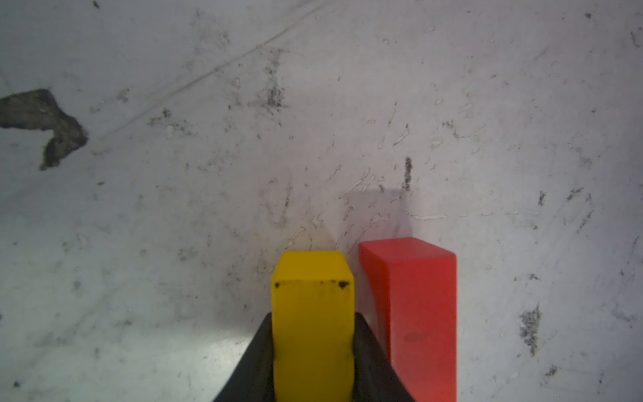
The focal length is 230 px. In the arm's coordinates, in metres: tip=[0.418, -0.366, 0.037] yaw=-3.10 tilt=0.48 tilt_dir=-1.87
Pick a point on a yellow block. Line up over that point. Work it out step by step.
Yellow block: pixel (312, 306)
Where the gripper would land: (313, 329)
Error right in the image ~ -0.003 m
Error up in the image ~ 0.017 m
Image right, in the arm's axes = (cos(yaw), sin(yaw)) = (cos(-3.10), sin(-3.10)) = (-0.999, -0.042)
Image up, in the arm's axes = (-sin(yaw), cos(yaw)) = (0.042, -0.999)
Move = error right * image right + error up * image up = -0.003 * (-0.999, -0.042) + 0.017 * (0.042, -0.999) = (0.004, -0.017) m
Target = tip + move = (0.418, -0.366) + (0.004, -0.017) = (0.422, -0.383) m
Length of the move = sqrt(0.004**2 + (-0.017)**2) = 0.017 m
Lined up before moving (within 0.02 m)? 0.017 < 0.02, so yes
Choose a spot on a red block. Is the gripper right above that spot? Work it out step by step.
Red block: pixel (417, 313)
Where the gripper would land: (313, 329)
Error right in the image ~ 0.037 m
Error up in the image ~ 0.010 m
Image right, in the arm's axes = (cos(yaw), sin(yaw)) = (cos(-3.10), sin(-3.10)) = (-0.999, -0.042)
Image up, in the arm's axes = (-sin(yaw), cos(yaw)) = (0.042, -0.999)
Move = error right * image right + error up * image up = 0.037 * (-0.999, -0.042) + 0.010 * (0.042, -0.999) = (-0.037, -0.012) m
Target = tip + move = (0.418, -0.366) + (-0.037, -0.012) = (0.381, -0.378) m
Length of the move = sqrt((-0.037)**2 + (-0.012)**2) = 0.039 m
Lined up (within 0.02 m)? 0.039 >= 0.02, so no
